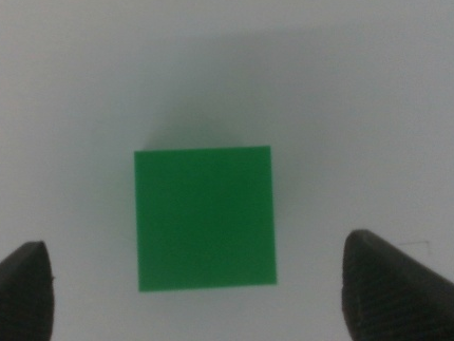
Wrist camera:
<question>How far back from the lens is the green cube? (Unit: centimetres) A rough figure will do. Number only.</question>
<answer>17</answer>
